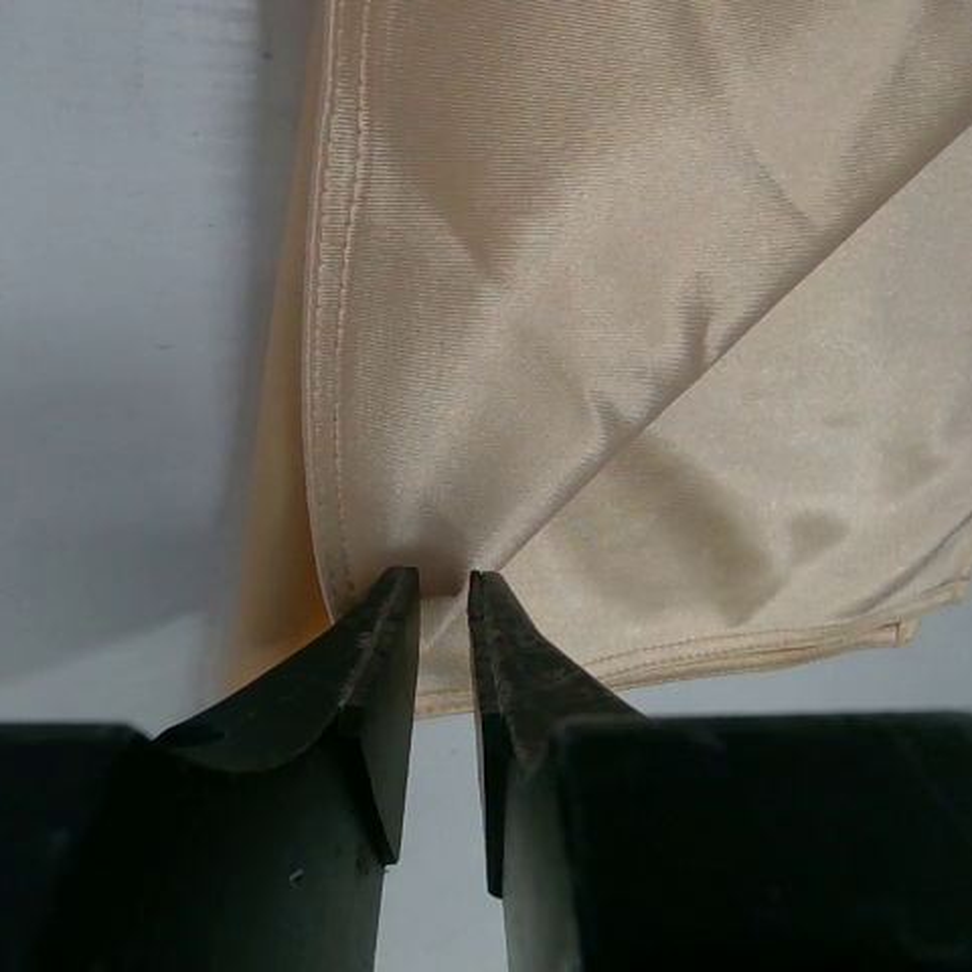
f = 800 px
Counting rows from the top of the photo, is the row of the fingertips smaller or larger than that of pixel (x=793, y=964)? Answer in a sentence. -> The row number is smaller for the fingertips.
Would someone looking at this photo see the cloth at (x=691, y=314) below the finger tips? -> No.
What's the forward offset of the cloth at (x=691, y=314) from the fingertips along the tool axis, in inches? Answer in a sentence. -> The remaining forward travel before the fingers are even with the cloth at (x=691, y=314) is 2.0 in.
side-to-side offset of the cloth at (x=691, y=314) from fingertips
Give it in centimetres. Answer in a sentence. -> Taken left-right from the claw, the cloth at (x=691, y=314) is located 5.1 cm to the right.
